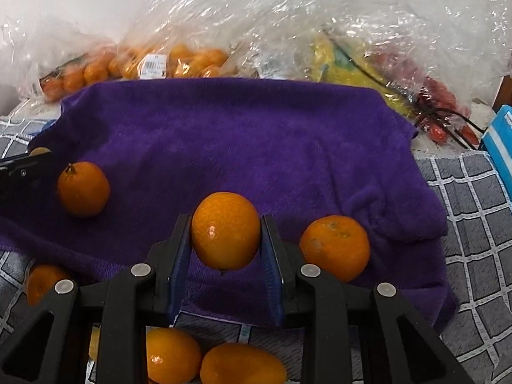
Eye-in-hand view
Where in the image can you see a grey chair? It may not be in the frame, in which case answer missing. missing
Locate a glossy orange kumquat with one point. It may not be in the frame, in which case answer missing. (226, 230)
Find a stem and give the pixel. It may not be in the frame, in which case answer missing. (70, 168)
